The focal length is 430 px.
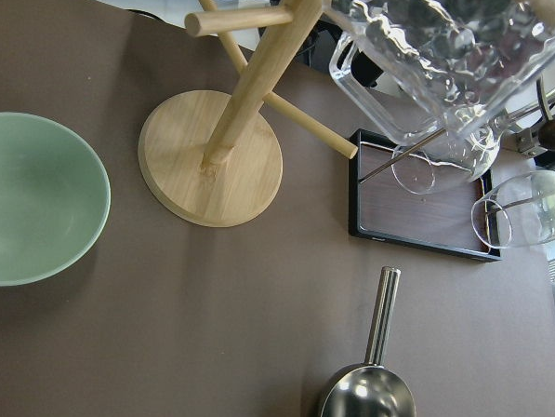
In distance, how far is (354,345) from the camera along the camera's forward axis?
1.454 feet

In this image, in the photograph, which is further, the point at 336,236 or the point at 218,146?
the point at 336,236

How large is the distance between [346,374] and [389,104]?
355 millimetres

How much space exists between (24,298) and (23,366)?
5.2 centimetres

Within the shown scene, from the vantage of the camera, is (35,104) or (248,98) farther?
(35,104)

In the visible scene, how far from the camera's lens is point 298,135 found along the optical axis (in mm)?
501

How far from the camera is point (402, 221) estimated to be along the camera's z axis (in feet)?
1.678

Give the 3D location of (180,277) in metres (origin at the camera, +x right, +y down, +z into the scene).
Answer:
(-0.090, 0.064, 0.398)

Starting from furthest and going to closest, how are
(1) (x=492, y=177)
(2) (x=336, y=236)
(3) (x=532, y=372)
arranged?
(1) (x=492, y=177) > (3) (x=532, y=372) > (2) (x=336, y=236)

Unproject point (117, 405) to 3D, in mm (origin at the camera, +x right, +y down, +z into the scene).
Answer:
(-129, 159, 347)

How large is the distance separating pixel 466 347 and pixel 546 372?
0.129 meters

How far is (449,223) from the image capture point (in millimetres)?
539

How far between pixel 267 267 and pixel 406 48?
278 mm

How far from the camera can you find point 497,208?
557 mm

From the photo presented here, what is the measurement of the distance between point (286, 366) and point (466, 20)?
33.1cm

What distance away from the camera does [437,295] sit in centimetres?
50.3

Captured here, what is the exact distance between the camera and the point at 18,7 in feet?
1.376

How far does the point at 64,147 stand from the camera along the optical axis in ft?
1.147

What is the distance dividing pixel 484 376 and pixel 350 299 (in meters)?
0.190

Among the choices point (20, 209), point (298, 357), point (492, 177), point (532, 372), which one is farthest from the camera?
point (492, 177)

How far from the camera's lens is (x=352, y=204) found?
19.25 inches

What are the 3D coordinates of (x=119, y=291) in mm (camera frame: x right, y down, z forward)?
(-138, 73, 374)

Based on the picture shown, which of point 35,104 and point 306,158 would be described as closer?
point 35,104
